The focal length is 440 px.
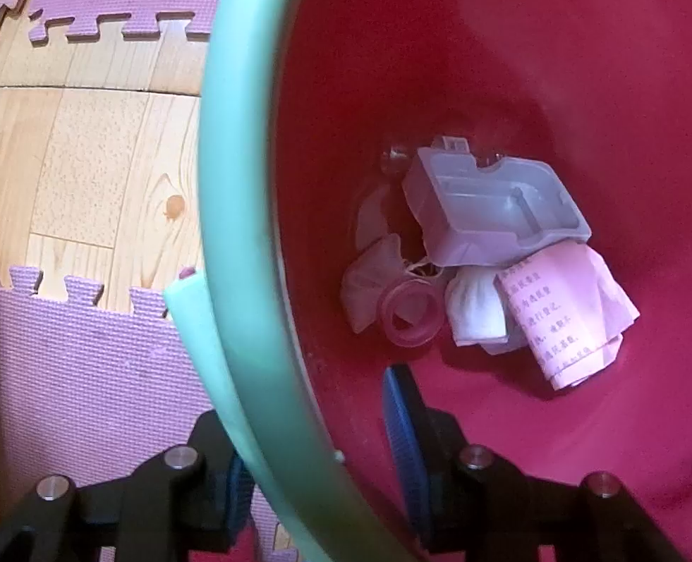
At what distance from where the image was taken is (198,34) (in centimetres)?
28.6

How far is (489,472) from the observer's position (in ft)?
0.238

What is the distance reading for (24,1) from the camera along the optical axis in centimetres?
26.1

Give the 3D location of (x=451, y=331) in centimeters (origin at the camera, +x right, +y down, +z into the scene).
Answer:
(7.2, 3.5, 29.0)

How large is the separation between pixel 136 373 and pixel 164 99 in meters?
0.209

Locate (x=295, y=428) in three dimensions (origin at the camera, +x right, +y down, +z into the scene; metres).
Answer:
(-0.008, 0.023, 0.064)

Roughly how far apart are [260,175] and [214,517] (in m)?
0.059

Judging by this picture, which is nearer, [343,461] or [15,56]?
[343,461]

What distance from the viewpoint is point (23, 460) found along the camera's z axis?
284mm

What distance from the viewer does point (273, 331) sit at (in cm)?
6.1

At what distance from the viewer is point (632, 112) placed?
19.0cm

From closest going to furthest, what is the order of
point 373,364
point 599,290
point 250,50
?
point 250,50, point 599,290, point 373,364

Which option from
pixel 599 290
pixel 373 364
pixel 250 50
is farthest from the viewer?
pixel 373 364

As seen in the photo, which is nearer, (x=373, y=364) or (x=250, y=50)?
(x=250, y=50)

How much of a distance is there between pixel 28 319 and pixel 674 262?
46.1 centimetres

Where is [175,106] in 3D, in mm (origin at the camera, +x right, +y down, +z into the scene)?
(-127, -131, 289)

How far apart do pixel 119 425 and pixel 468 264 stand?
28.3cm

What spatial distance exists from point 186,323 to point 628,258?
0.260 m

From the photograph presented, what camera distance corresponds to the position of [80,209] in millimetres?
285

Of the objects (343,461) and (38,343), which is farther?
(38,343)

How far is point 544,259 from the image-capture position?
242 mm

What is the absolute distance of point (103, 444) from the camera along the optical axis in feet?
0.961

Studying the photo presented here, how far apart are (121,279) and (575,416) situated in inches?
12.44
